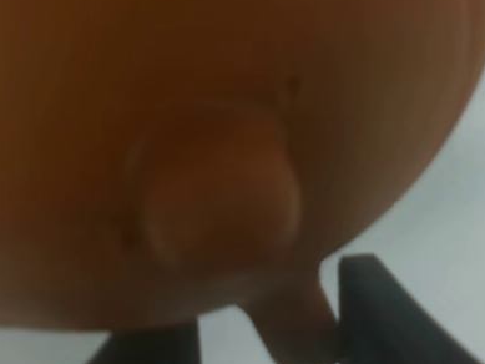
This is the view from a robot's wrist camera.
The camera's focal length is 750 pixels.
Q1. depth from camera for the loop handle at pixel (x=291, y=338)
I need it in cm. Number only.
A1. 10.6

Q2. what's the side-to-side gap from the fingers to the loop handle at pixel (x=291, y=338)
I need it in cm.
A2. right by 0.4

